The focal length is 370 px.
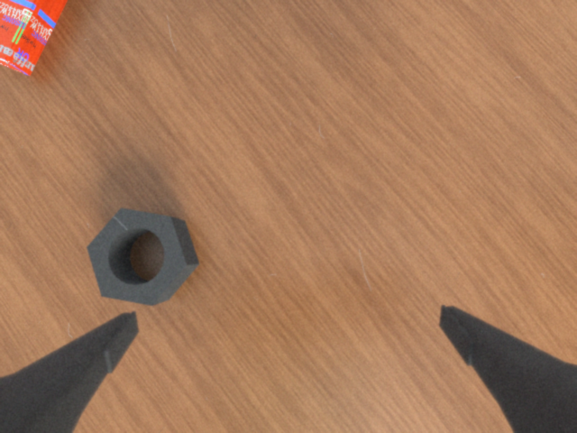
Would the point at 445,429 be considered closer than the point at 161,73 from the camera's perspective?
Yes

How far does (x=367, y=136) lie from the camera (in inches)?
7.06

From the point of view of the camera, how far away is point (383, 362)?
168 mm

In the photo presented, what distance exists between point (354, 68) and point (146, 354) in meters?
0.172

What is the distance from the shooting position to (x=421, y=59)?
182 millimetres

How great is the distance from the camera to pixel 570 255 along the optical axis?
0.560 ft

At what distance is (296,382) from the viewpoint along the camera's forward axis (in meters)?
0.169

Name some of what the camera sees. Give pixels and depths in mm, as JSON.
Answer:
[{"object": "nut", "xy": [118, 257], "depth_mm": 165}]

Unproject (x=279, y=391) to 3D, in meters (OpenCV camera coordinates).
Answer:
(-0.004, 0.081, 0.168)

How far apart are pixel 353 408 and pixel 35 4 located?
0.797 ft

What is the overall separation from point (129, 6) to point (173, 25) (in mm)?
26

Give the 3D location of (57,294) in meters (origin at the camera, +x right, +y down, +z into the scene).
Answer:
(-0.111, 0.038, 0.176)

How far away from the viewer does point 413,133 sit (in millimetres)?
179

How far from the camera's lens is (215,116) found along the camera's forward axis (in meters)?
0.183

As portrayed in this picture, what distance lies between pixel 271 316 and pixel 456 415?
0.094 m

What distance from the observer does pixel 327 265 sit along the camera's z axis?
17.4cm
